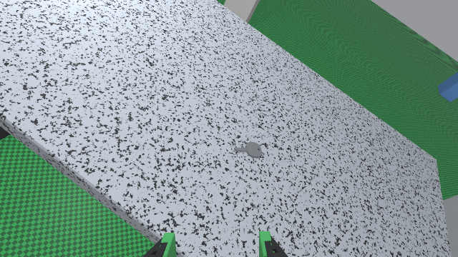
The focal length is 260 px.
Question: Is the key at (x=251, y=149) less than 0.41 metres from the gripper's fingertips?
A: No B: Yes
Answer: B: Yes

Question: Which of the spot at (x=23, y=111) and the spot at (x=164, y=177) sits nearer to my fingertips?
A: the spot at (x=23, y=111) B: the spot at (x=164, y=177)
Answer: B: the spot at (x=164, y=177)

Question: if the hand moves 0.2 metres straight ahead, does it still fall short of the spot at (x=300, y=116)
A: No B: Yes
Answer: B: Yes

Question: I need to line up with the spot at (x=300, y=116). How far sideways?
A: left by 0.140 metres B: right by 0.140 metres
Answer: B: right by 0.140 metres

